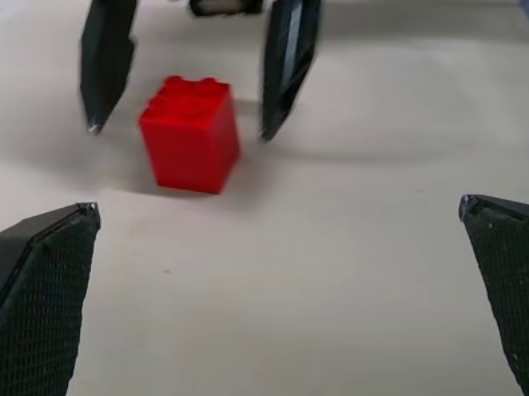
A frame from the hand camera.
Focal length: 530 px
### I'd like the distance from the camera to the red cube. [cm] Number only.
20.9

### With the gripper opened to 2.4 cm, will the red cube fit between the fingers?
no

